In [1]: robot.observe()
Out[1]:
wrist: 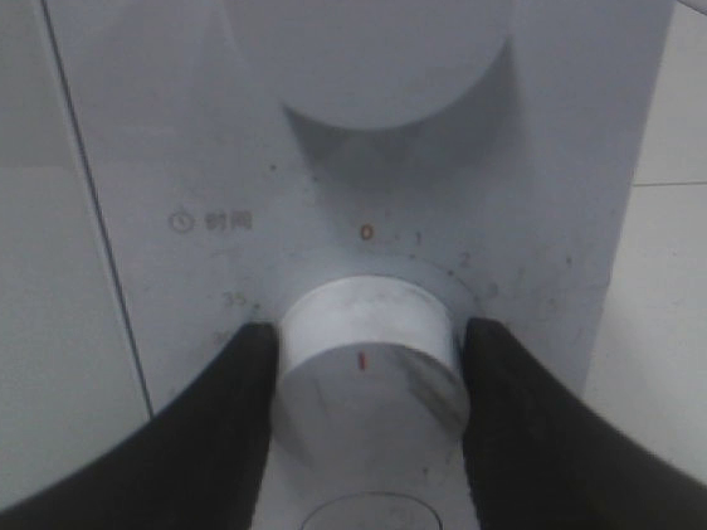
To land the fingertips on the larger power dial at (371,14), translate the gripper 0 cm to the right, 7 cm up and 2 cm back.
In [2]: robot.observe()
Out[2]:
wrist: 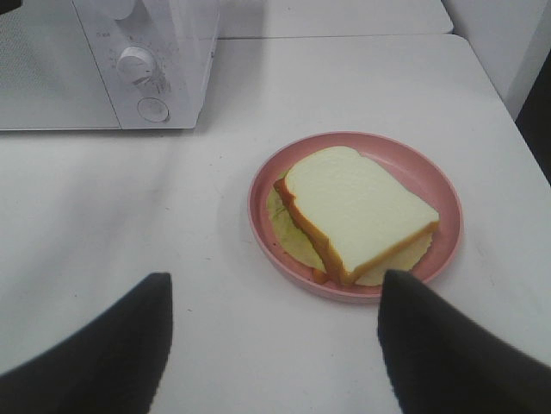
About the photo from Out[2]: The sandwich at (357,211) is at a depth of 39 cm.
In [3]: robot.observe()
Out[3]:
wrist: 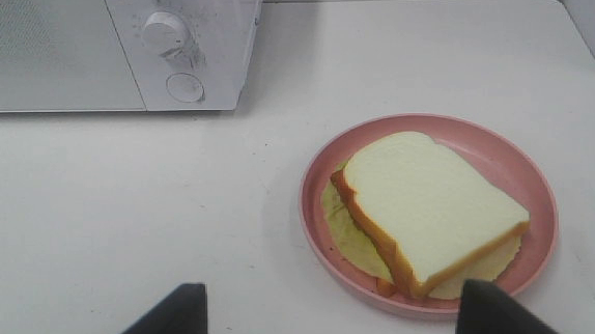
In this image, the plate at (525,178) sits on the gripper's right.
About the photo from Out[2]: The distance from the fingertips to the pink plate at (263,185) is 33 cm.
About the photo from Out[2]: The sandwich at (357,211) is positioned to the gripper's right.
